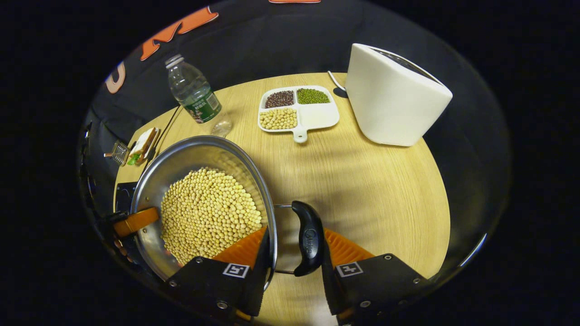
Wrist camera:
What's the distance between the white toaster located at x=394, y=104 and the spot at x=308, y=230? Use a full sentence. In the real scene, the white toaster located at x=394, y=104 and the spot at x=308, y=230 are separated by 0.189m, point to point.
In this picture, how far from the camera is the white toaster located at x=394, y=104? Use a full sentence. Relative to the camera, the white toaster located at x=394, y=104 sits at a depth of 0.130m.
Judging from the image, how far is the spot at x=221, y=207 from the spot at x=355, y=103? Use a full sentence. From the spot at x=221, y=207 to the spot at x=355, y=103 it is 0.294m.
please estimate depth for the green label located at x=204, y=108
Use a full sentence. The z-distance from the camera to the green label located at x=204, y=108 is 0.185m.
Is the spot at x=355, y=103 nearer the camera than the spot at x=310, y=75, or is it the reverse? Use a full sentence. Of the spot at x=310, y=75 and the spot at x=355, y=103, the one nearer the lens is the spot at x=355, y=103.
